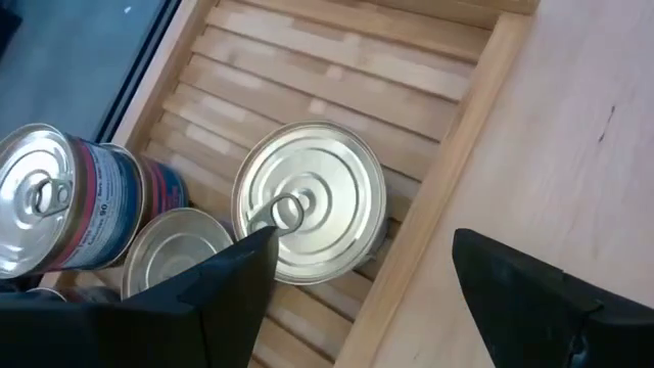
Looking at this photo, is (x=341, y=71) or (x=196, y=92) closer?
(x=341, y=71)

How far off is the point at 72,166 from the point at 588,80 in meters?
0.274

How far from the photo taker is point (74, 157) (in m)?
0.167

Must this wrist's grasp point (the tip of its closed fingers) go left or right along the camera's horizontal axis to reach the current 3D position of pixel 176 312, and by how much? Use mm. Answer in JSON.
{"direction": "left", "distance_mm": 37}

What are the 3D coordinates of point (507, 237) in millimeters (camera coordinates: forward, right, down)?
(175, 94, 27)

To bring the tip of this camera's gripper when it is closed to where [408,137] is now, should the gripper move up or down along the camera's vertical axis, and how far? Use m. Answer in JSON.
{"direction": "up", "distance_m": 0.049}

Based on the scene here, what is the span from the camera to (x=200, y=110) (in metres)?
0.251

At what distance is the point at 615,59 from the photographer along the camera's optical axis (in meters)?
0.173

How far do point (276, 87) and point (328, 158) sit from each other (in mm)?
97

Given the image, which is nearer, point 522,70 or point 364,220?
point 364,220

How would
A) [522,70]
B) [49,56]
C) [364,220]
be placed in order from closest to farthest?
[364,220]
[522,70]
[49,56]

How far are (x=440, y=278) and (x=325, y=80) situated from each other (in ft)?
0.472

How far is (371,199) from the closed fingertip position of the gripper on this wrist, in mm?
51

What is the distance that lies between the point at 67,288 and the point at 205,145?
16.2 centimetres

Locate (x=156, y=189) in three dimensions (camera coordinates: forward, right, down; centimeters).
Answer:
(20.9, -11.0, 0.2)

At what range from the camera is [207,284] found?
6.8 centimetres

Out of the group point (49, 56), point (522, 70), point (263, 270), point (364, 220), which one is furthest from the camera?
point (49, 56)

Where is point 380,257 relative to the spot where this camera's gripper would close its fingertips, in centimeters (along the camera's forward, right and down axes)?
(8.4, 2.0, 2.2)

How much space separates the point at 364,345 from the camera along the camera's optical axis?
7.16 inches

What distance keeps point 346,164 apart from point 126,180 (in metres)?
0.131

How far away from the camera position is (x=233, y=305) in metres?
0.072

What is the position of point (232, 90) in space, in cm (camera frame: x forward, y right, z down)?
(24.5, -7.2, -7.2)

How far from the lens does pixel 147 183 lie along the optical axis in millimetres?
204

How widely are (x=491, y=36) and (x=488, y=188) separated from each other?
3.35 inches

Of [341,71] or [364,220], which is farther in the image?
[341,71]

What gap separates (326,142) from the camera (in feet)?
0.543

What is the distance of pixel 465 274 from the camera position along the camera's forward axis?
3.81 inches
